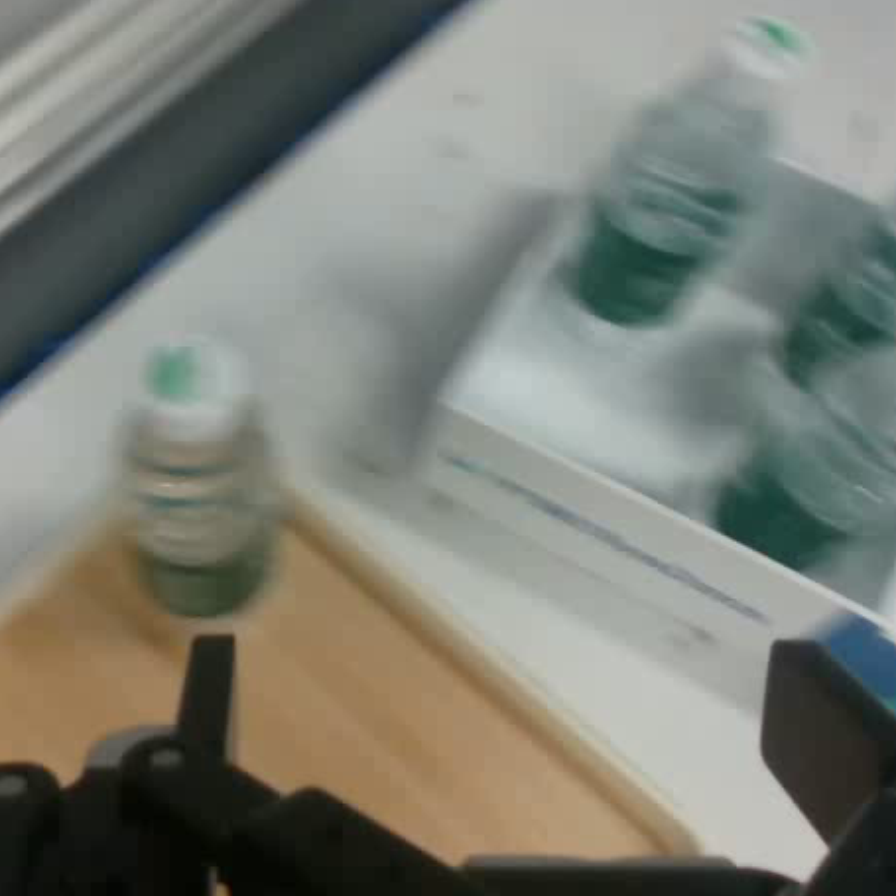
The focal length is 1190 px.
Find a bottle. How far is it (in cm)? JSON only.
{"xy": [201, 487], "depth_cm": 39.0}
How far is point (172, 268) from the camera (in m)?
0.618
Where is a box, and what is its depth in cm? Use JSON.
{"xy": [568, 436], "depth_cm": 58.0}
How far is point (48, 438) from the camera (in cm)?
57.1
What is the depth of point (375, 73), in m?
0.729
